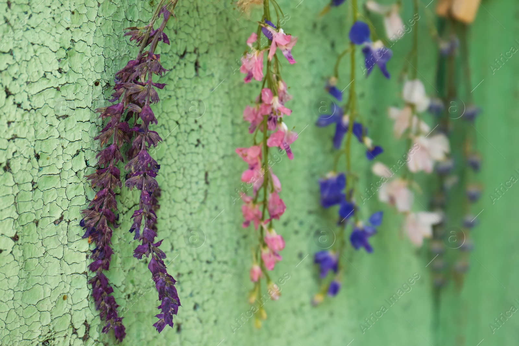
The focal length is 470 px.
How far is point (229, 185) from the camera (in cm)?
31.6
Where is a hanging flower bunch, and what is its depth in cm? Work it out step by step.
Location: (461, 167)
Edges: (454, 280), (463, 24)
Span in the image = sqrt((463 - 454)^2 + (280 - 24)^2) = 256 px
True span ≈ 20.6 cm
Distance from the camera = focal length * true span / span in the image = 470 * 20.6 / 256 = 37.8 cm
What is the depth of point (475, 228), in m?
0.375
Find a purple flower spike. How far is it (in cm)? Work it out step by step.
Location: (149, 173)
Edges: (159, 331), (162, 12)
Span in the image = sqrt((162 - 159)^2 + (331 - 12)^2) = 319 px
True span ≈ 16.8 cm
Distance from the camera = focal length * true span / span in the image = 470 * 16.8 / 319 = 24.8 cm
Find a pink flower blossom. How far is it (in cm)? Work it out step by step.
Location: (393, 189)
Edges: (375, 163), (408, 210)
Span in the image = sqrt((408 - 375)^2 + (210 - 163)^2) = 57 px
True span ≈ 4.5 cm
Distance from the camera = focal length * true span / span in the image = 470 * 4.5 / 57 = 37.1 cm
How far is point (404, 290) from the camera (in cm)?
38.6
